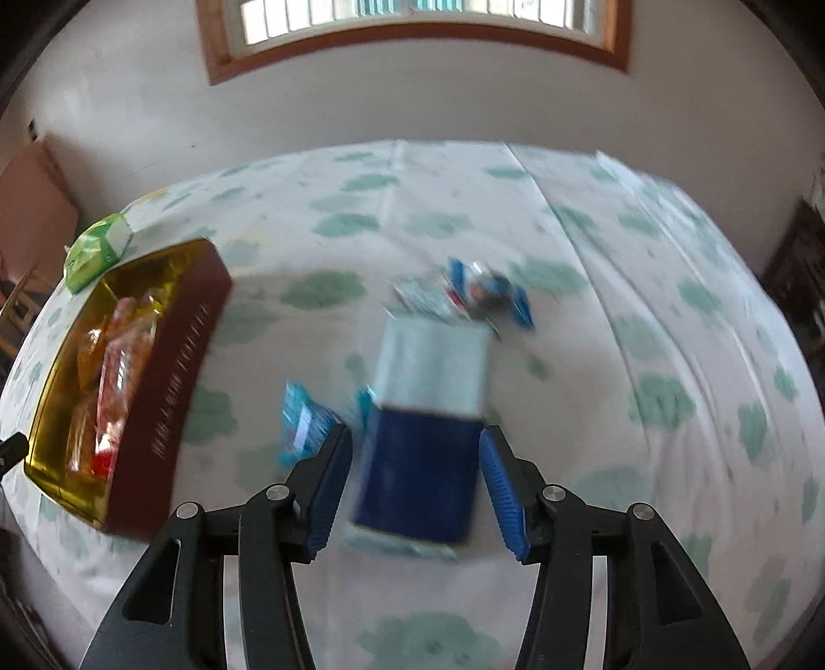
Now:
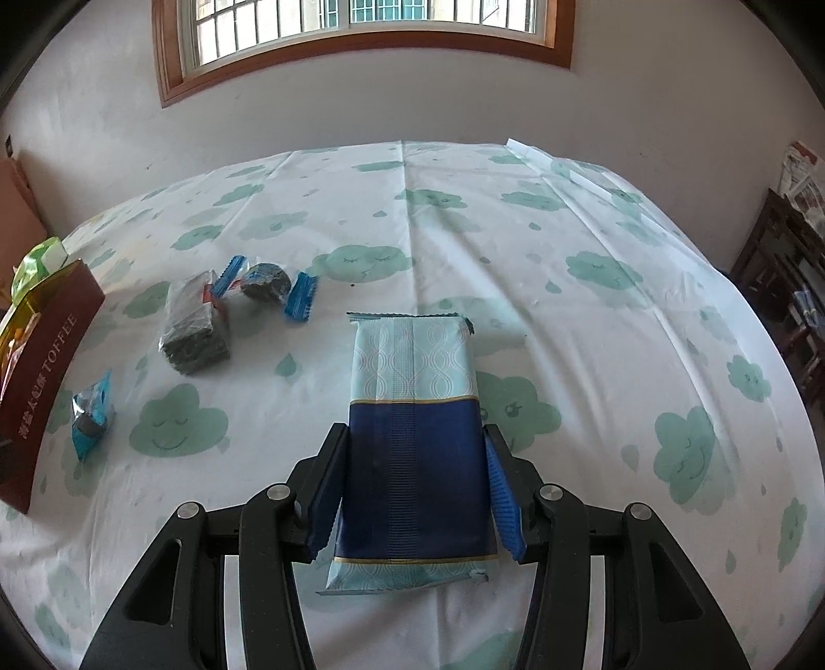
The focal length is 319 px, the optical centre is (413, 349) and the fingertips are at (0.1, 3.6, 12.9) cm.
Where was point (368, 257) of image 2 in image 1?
[554, 272]
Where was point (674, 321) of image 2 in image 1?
[742, 338]
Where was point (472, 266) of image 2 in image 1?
[629, 290]
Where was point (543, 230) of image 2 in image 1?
[656, 257]
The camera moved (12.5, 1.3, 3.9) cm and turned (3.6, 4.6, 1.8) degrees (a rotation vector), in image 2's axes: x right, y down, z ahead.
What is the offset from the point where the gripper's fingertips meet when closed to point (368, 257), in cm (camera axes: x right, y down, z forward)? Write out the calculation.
Same point in image 1: (554, 272)
Lens distortion: too large to triangulate
Depth by eye: about 21.1 cm
Right of the camera: about -3.1 cm
Down from the camera: about -6.3 cm
From the fingertips = (right, down, depth) - fingertips = (-3.1, -6.3, 21.1) - (0.1, 3.6, 12.9) = (-3.2, -9.9, 8.2) cm
Between the fingers? no
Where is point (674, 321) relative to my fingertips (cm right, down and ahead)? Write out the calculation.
Same point in image 1: (742, 338)
Lens distortion: too large to triangulate
Depth by eye: about 17.6 cm
Right of the camera: about 19.3 cm
Down from the camera: about -2.0 cm
From the fingertips = (right, down, depth) - fingertips = (19.3, -2.0, 17.6) - (0.1, 3.6, 12.9) = (19.2, -5.6, 4.7) cm
Between the fingers? no
